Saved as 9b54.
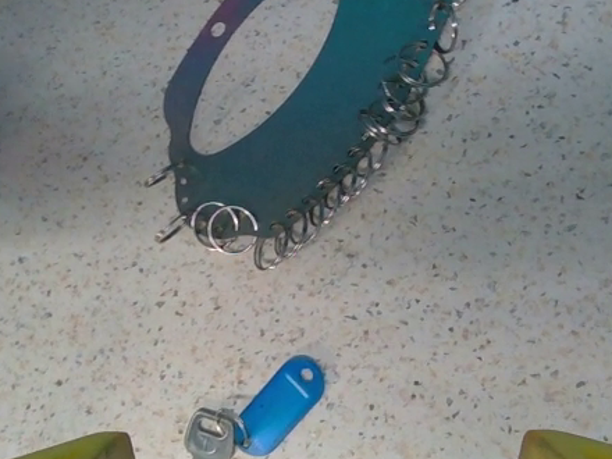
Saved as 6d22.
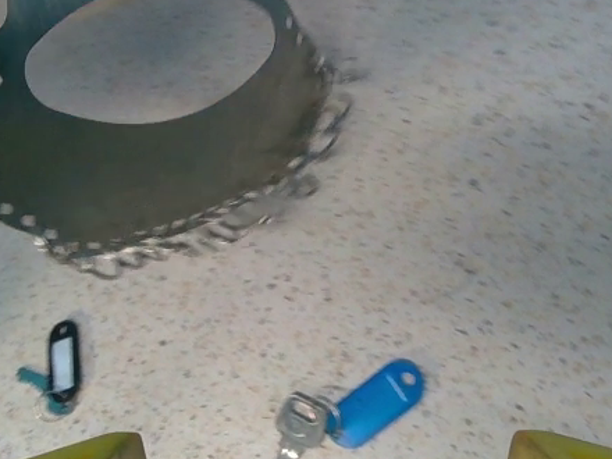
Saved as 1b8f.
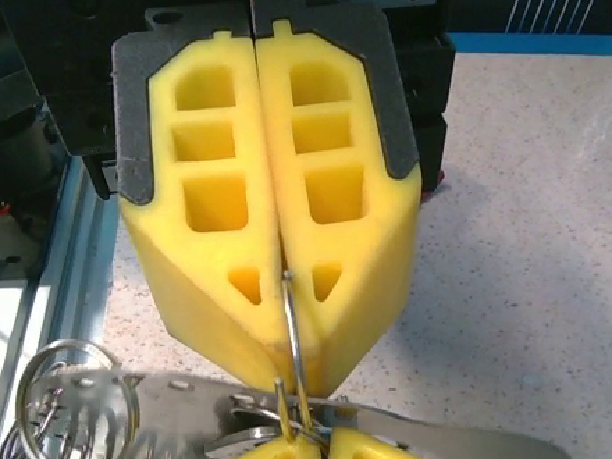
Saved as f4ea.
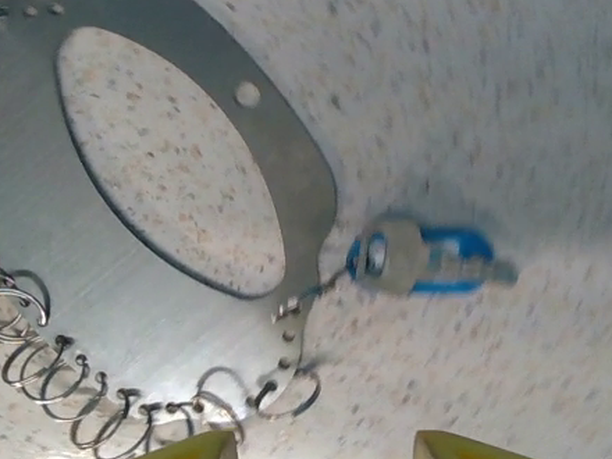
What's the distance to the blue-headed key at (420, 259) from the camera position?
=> 182 mm.
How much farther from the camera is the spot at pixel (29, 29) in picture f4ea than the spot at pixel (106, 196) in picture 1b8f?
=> 38 mm.
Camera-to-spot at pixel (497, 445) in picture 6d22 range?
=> 212 mm.
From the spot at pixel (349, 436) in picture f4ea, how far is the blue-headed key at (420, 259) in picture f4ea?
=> 66 mm.
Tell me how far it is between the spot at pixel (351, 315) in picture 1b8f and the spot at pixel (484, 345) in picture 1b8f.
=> 322 mm.
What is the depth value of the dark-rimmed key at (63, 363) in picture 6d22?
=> 314 mm.
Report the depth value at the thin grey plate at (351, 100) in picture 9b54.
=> 252 mm.
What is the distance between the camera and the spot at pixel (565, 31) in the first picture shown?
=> 225 mm.
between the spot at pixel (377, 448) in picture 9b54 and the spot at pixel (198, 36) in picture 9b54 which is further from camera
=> The spot at pixel (198, 36) in picture 9b54.
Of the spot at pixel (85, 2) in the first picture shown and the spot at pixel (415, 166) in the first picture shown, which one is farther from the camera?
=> The spot at pixel (85, 2) in the first picture shown.
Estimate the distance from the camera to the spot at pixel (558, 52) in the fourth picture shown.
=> 179 mm.
